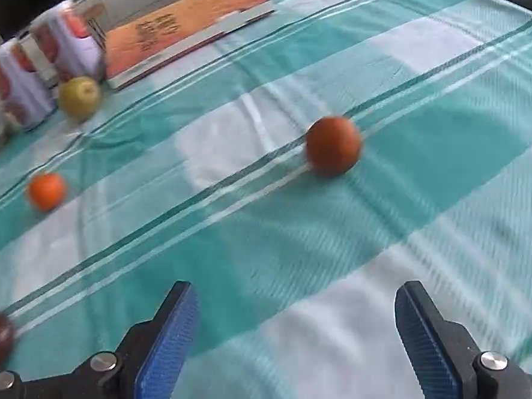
**Measured side to side, is the small red fruit near (x=332, y=146) larger than 80 mm?**
nope

